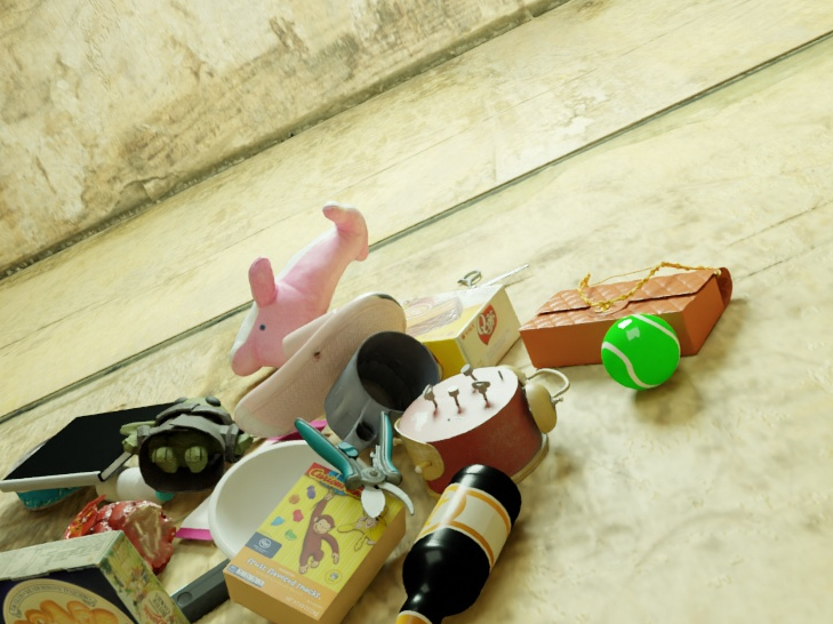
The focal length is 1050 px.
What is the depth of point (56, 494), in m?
1.337
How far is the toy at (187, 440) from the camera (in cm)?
114.2
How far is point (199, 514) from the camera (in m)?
1.086
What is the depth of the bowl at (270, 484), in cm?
91.7
